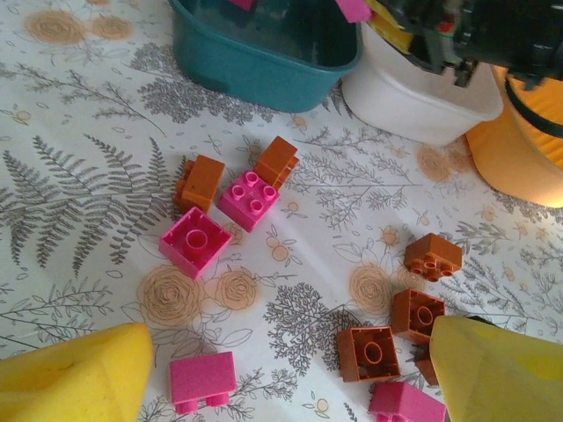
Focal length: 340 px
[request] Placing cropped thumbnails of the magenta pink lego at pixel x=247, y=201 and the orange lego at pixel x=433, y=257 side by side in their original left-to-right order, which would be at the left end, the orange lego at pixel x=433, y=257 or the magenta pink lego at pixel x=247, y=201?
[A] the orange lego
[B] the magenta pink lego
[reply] B
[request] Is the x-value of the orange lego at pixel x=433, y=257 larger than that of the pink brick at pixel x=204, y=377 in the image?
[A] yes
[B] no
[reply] A
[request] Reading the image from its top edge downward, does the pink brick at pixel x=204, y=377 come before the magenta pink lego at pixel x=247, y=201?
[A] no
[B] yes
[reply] A
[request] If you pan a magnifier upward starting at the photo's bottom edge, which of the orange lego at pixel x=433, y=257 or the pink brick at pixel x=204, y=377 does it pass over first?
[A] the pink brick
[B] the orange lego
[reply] A
